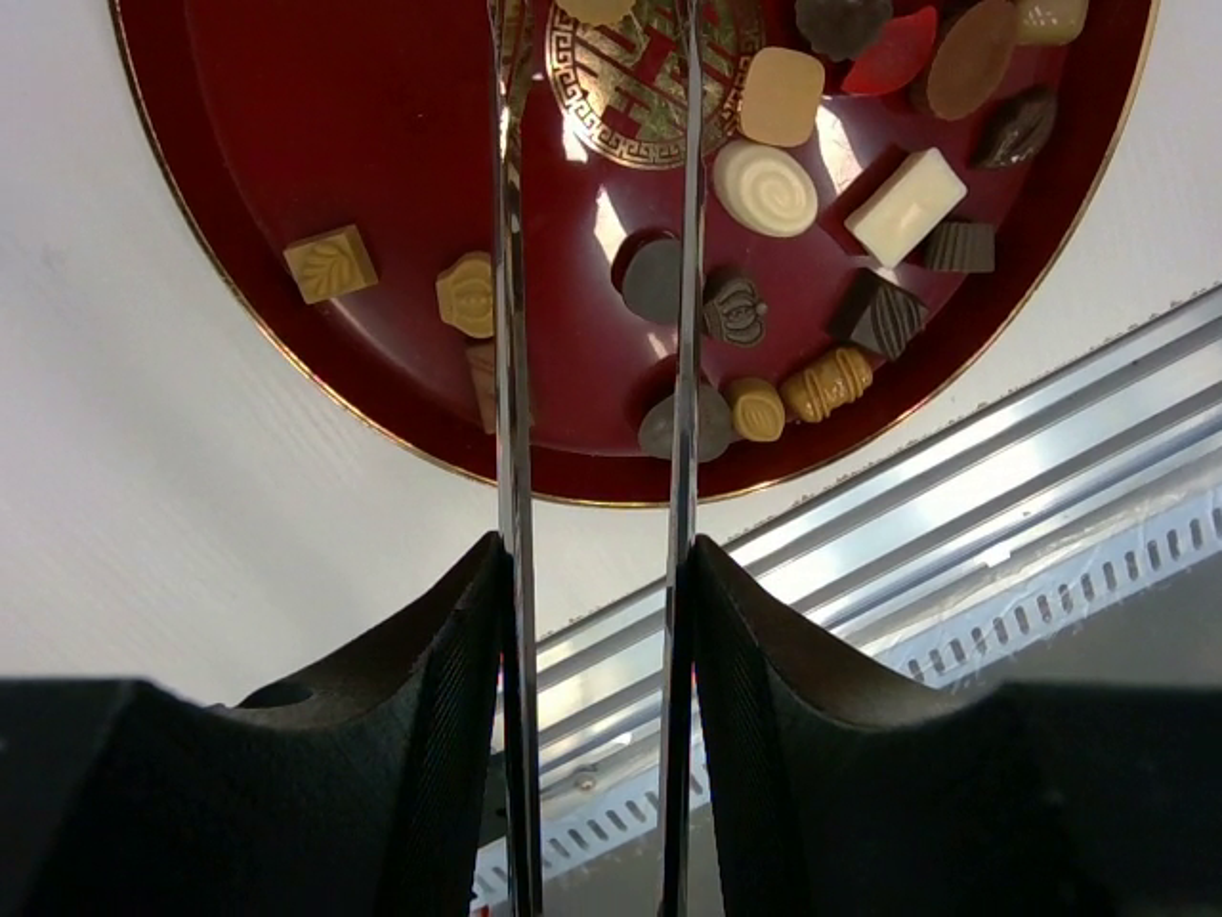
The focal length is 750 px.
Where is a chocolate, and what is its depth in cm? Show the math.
Pixel: (1020, 125)
Endpoints: (1004, 166), (1035, 86)
Span in pixels = sqrt((1035 - 1004)^2 + (166 - 86)^2) = 86 px
Actual span ≈ 2.7 cm
Depth = focal length * actual span / span in pixels = 750 * 2.7 / 86 = 23.5 cm
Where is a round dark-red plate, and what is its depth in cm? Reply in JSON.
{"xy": [302, 119], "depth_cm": 23.2}
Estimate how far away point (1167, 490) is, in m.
0.334
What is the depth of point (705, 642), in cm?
11.6
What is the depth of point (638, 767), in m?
0.363
